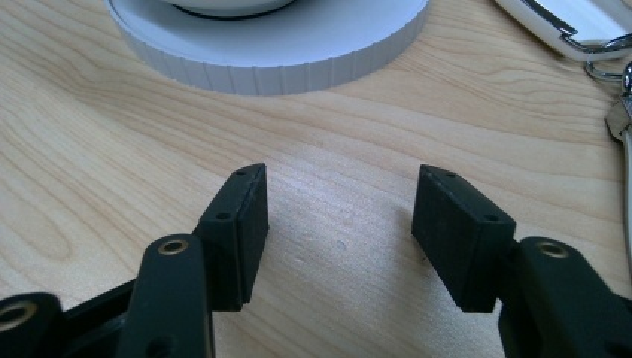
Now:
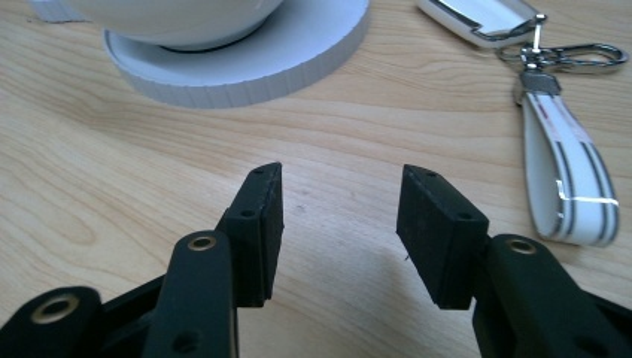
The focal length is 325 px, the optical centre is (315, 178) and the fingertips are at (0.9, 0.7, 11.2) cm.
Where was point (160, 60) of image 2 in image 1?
[172, 23]
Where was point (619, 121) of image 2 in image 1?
out of view
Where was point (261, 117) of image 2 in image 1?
[294, 113]
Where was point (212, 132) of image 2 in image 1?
[232, 125]
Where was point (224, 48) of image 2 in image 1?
[256, 18]
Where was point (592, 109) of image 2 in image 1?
out of view
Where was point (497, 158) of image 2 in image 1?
[588, 207]
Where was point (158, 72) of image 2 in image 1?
[169, 39]
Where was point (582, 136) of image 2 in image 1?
out of view
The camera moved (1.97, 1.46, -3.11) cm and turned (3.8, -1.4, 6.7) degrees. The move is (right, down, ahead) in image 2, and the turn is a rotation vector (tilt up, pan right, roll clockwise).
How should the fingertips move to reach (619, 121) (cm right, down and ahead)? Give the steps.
In image 1: out of view, so can't triangulate
Estimated depth ≈ 14.6 cm
Right of the camera = (x - centre x) · depth / focal length = (619 - 315) · 14.6 / 325 = 13.7 cm
Down from the camera = (y - centre y) · depth / focal length = (121 - 178) · 14.6 / 325 = -2.6 cm
From the fingertips = (right, down, depth) - fingertips = (13.7, -2.6, 14.6) - (0.9, 0.7, 11.2) = (12.8, -3.3, 3.4) cm
If I closed now, would that point be between the fingertips? no
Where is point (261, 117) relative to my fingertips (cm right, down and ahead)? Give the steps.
In image 1: (294, 113)
Lens distortion: small
With the camera's turn undone = (294, 113) rotated by (-3.8, 1.4, -6.7) degrees = (296, 138)
Parallax in x = 296 - 261 = 35 px
Pixels from centre = 296 - 315 = -19 px
Depth = (focal length · move right - pixels from centre · move ahead) / parallax = (325 · 1.97 - (-19) · (-3.11)) / 35 = (640.25 - 59.09) / 35 = 581.16 / 35 = 16.6 cm
Right of the camera = (x - centre x) · depth / focal length = (261 - 315) · 16.6 / 325 = -2.8 cm
Down from the camera = (y - centre y) · depth / focal length = (117 - 178) · 16.6 / 325 = -3.1 cm
From the fingertips = (right, down, depth) - fingertips = (-2.8, -3.1, 16.6) - (0.9, 0.7, 11.2) = (-3.7, -3.8, 5.4) cm
If I closed now, would that point be between the fingertips? no
